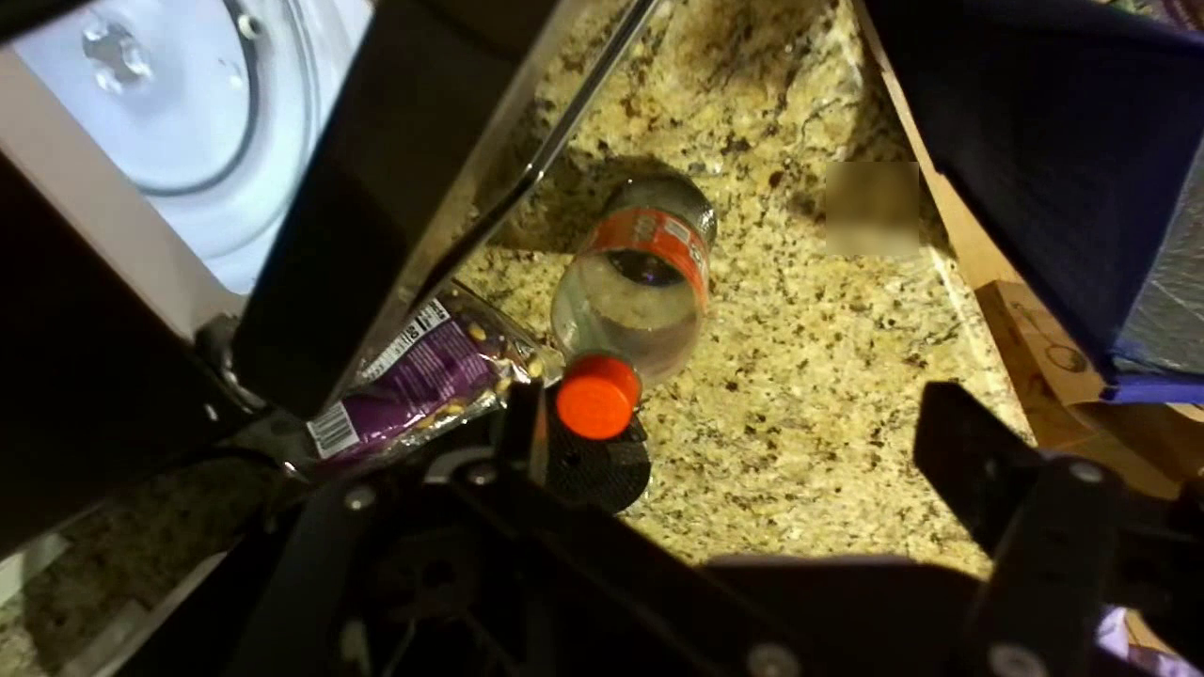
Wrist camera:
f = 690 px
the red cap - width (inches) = 1.1
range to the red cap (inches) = 10.2
